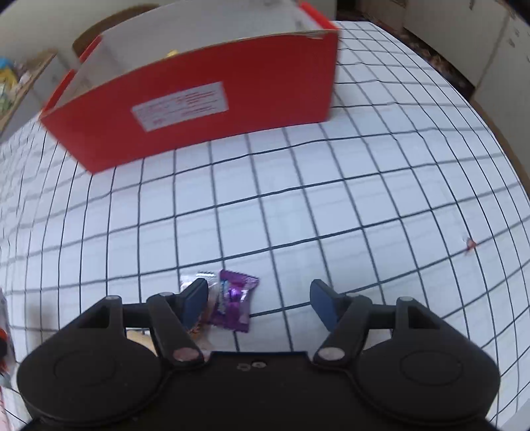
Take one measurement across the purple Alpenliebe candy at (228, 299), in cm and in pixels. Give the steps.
Actual span ≈ 2.3 cm
Edge pixels: (217, 297), (249, 304)
Span in pixels = √((249 − 217)² + (304 − 297)²) = 33 px
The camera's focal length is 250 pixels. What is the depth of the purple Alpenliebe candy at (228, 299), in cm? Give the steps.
Depth = focal length × actual span ÷ span in pixels = 250 × 2.3 ÷ 33 = 17.4 cm
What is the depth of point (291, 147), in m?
0.22
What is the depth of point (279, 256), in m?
0.18
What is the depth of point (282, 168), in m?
0.21
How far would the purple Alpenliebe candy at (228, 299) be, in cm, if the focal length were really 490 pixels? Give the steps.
Depth = focal length × actual span ÷ span in pixels = 490 × 2.3 ÷ 33 = 34.2 cm
